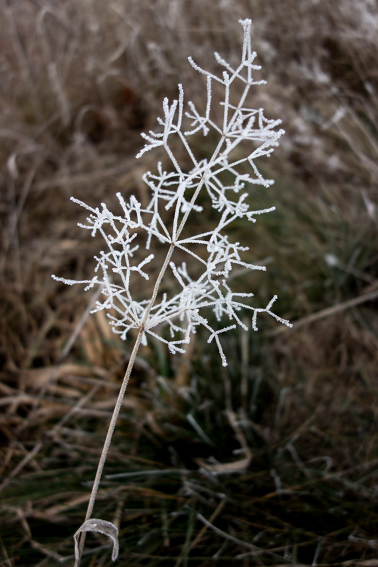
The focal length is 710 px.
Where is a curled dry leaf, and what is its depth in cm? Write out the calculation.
Position in the image: (101, 530)
Edges: (74, 538), (117, 532)
Size in the image = √((117 − 74)² + (538 − 532)²) = 43 px
Real size ≈ 1.9 cm
Distance from the camera = focal length × real size / size in the image = 710 × 1.9 / 43 = 31.4 cm
